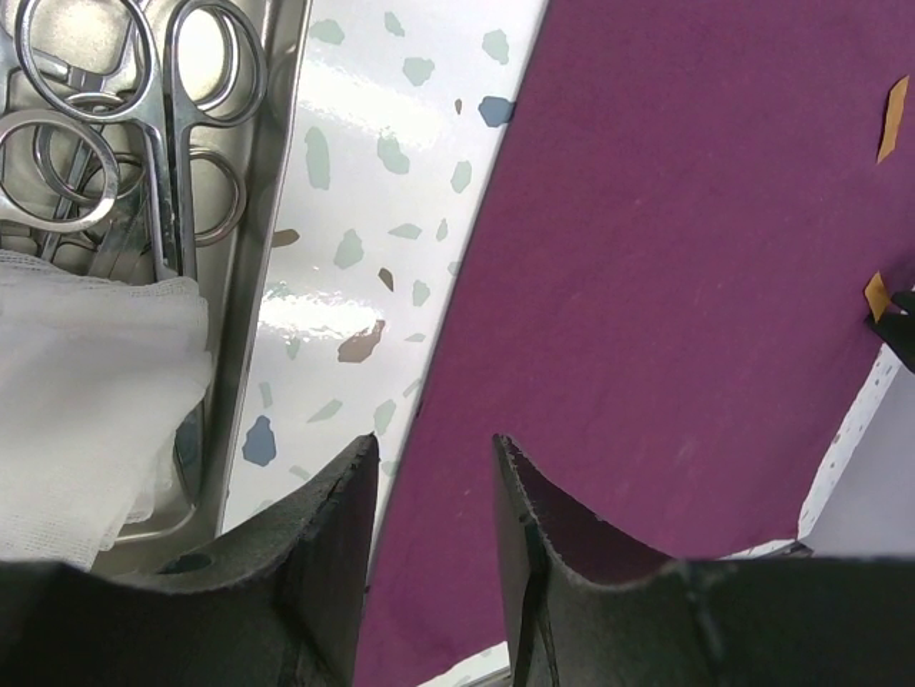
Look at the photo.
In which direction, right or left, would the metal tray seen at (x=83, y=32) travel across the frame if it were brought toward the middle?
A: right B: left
A: right
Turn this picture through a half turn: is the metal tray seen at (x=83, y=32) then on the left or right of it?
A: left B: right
B: right
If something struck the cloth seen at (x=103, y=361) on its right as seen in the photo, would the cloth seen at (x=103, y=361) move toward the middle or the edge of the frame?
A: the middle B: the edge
B: the edge
